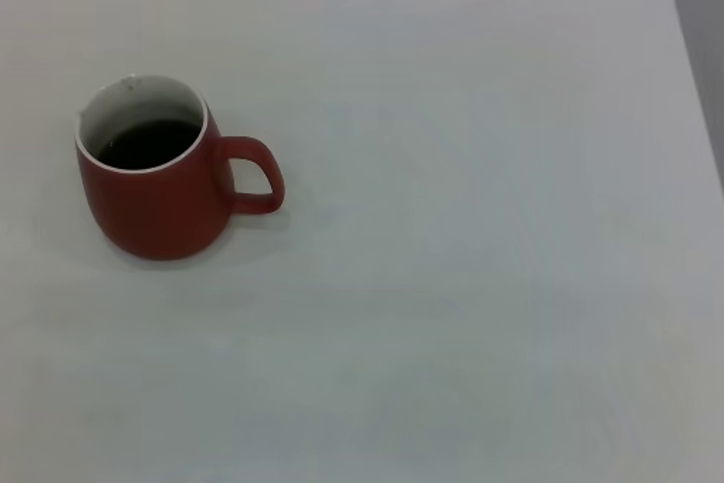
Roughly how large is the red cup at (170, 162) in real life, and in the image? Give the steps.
Actual size ≈ 11.5 cm
Endpoints: (123, 79), (214, 241)
Apparent size = √((214 - 123)² + (241 - 79)²) = 186 px
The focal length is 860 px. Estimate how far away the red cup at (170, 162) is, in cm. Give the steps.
Depth = focal length × actual size / apparent size = 860 × 11.5 / 186 = 53.2 cm
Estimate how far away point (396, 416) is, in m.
0.522
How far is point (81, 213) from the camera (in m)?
0.592
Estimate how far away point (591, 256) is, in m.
0.580
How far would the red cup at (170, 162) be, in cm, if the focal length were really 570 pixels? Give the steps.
Depth = focal length × actual size / apparent size = 570 × 11.5 / 186 = 35.2 cm
